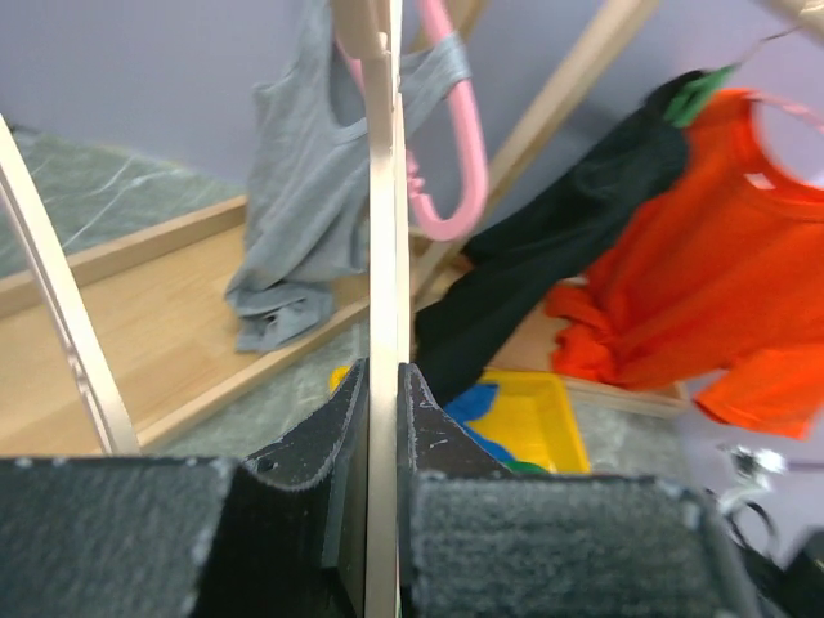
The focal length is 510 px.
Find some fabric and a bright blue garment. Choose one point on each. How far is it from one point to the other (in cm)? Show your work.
Fabric: at (711, 283), depth ≈ 66.2 cm
Bright blue garment: at (473, 402), depth ≈ 72.9 cm
Gap in the image plane ≈ 35.1 cm
Depth gap = 72.9 - 66.2 = 6.7 cm
Straight-line distance = sqrt(gap in the image plane^2 + depth gap^2) = sqrt(35.1^2 + 6.7^2) = 35.7 cm
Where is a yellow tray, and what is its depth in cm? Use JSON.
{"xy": [531, 419], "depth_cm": 79.7}
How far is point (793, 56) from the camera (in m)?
0.607
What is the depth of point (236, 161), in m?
0.764
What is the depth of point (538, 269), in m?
0.484
